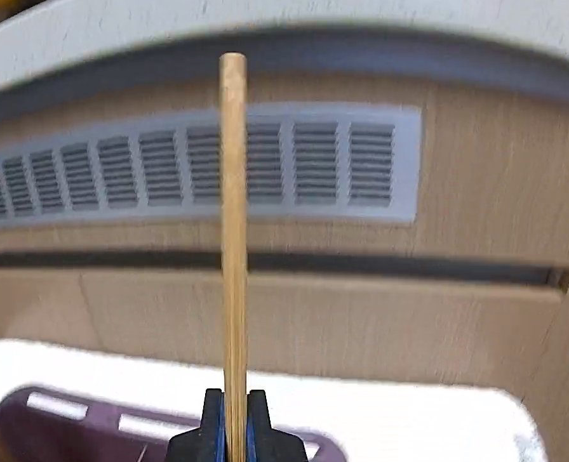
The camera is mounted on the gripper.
Prompt: Could you estimate how far point (237, 181) is from the camera? Measure in mm. Roughly is fine.
Response: 96 millimeters

Prompt: Which is further into the scene, point (194, 184) or point (373, 372)?
Response: point (373, 372)

Prompt: Compare the depth of point (333, 396) and point (377, 134). Which is farther?
Response: point (333, 396)

